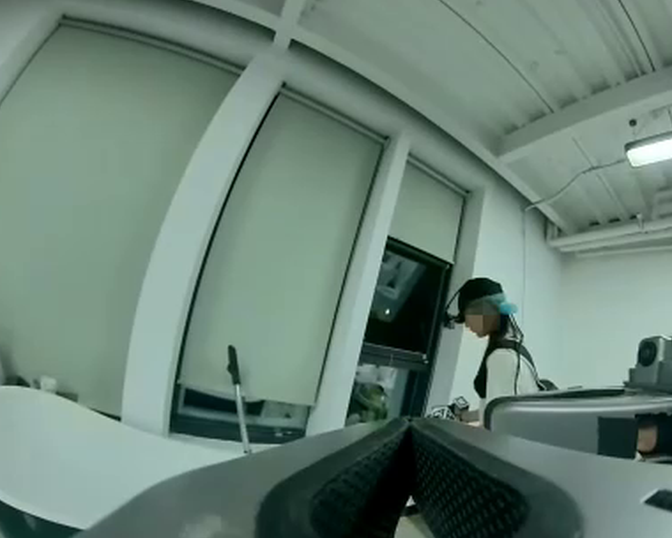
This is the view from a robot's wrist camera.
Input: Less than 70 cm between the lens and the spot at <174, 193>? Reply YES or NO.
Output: NO
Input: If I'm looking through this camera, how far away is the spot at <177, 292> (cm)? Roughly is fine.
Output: That's 118 cm.
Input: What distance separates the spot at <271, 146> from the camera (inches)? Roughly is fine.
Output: About 62 in.
